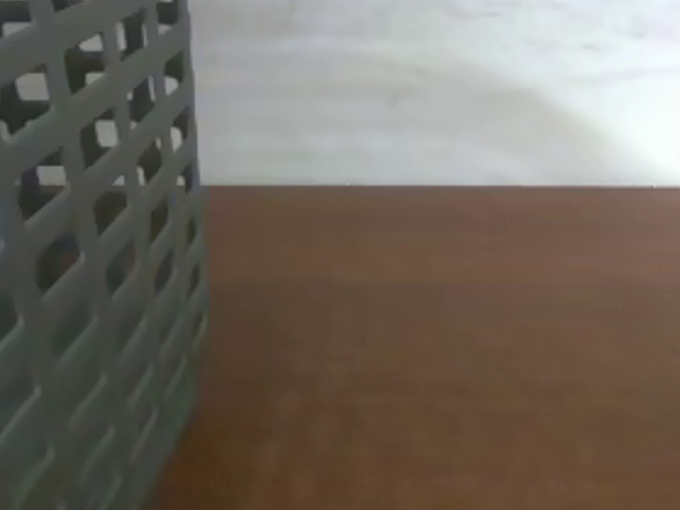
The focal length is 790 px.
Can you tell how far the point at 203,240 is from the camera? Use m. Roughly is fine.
It's about 0.35 meters away.
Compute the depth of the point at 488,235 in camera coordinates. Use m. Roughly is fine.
Its depth is about 0.53 meters.
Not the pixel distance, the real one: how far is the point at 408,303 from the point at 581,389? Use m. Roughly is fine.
Roughly 0.12 meters in a straight line.
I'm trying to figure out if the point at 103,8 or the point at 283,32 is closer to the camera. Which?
It's the point at 103,8.
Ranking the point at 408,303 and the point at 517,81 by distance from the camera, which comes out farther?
The point at 517,81 is farther.
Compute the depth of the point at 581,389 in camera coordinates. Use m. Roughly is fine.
Depth: 0.38 meters.
